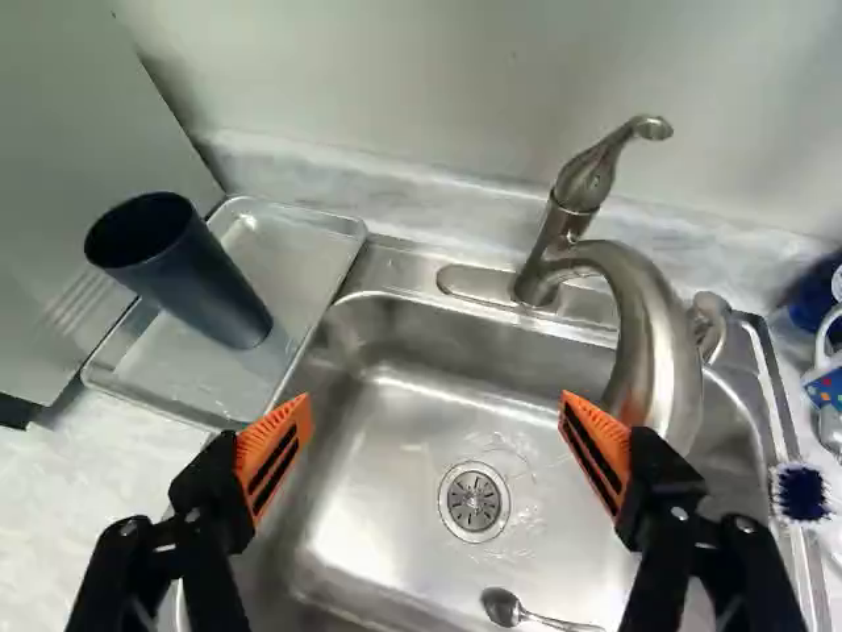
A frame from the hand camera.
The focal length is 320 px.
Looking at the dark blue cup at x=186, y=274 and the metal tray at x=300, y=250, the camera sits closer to the dark blue cup.
